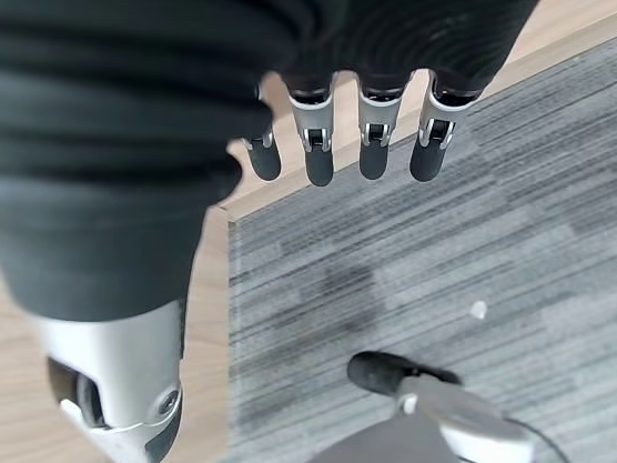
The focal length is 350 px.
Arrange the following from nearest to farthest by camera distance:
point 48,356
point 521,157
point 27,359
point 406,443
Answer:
point 48,356
point 406,443
point 27,359
point 521,157

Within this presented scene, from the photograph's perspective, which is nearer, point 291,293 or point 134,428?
point 134,428

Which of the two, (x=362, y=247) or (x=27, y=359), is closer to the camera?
(x=27, y=359)

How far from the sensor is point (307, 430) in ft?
1.90

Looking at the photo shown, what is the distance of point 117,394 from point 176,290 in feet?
0.08

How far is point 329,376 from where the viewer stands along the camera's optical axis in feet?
1.95

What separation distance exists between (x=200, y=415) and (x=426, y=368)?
360mm

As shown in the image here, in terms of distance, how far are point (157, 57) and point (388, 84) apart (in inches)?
3.16

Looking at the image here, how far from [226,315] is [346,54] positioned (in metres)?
0.59

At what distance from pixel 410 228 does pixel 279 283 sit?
259 mm

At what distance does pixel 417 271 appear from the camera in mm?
596

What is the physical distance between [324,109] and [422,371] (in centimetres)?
53.4

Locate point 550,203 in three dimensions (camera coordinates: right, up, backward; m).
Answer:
(0.386, 0.044, -0.569)

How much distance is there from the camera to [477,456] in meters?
0.26

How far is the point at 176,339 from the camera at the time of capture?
0.07m

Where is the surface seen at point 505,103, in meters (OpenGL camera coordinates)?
(0.339, 0.219, -0.626)

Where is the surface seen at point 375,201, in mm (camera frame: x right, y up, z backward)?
(122, 55, -645)

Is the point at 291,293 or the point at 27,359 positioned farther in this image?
the point at 291,293

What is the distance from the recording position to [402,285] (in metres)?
0.60

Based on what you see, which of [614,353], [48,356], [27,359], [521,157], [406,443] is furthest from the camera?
[521,157]

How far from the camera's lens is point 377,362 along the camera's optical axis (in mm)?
571

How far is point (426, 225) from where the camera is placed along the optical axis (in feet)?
2.00

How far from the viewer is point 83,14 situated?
3.7 centimetres
